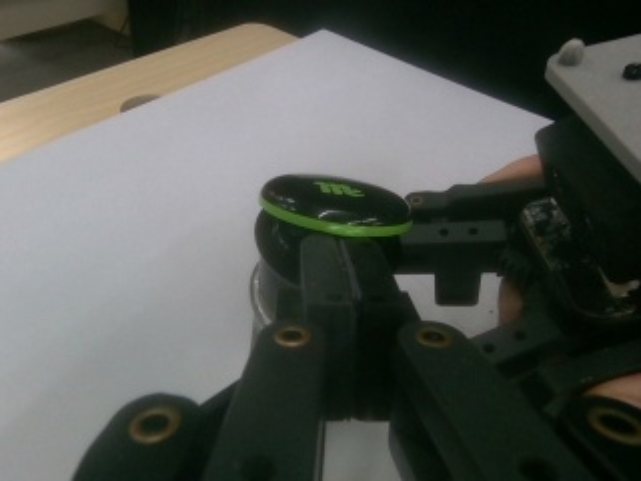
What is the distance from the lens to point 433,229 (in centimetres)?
16.3

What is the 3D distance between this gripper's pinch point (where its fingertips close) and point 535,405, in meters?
0.067

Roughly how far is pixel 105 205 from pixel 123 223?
20 millimetres

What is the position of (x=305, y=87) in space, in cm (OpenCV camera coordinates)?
(-1.4, -14.1, 39.9)

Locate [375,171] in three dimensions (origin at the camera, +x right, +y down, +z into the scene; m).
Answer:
(0.040, -0.051, 0.328)

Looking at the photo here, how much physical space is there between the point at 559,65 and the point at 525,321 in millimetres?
72

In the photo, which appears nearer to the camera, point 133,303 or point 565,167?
point 565,167

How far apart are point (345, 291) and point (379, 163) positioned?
265 mm

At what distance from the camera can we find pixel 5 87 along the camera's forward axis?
4.479 feet

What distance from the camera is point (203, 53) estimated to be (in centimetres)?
45.8

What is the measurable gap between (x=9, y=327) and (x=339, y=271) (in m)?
0.182

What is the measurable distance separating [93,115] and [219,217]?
176 millimetres

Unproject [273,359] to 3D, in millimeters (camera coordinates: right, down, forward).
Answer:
(-7, 18, 67)

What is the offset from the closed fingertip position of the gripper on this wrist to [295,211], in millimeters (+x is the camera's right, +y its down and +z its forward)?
(-9, -15, 1)

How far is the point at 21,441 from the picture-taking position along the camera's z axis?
0.161 m

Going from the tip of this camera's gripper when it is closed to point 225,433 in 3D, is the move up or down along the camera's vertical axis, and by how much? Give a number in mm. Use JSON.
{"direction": "down", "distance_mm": 16}

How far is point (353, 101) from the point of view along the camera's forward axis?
39.6 cm

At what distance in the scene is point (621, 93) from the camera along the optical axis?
0.103 meters

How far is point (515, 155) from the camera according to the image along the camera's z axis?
381 mm

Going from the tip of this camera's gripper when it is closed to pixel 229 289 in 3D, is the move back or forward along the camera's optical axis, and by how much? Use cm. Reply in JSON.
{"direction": "forward", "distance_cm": 11.6}

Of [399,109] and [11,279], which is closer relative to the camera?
[11,279]

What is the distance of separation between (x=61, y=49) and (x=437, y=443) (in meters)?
1.983

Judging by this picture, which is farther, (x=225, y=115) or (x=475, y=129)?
(x=475, y=129)

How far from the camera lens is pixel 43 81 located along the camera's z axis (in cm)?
142.7

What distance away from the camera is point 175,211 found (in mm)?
261

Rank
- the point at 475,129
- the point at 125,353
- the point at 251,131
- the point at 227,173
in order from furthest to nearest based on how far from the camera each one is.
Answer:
the point at 475,129, the point at 251,131, the point at 227,173, the point at 125,353

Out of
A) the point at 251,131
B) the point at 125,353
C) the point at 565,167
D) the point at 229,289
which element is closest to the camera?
the point at 565,167
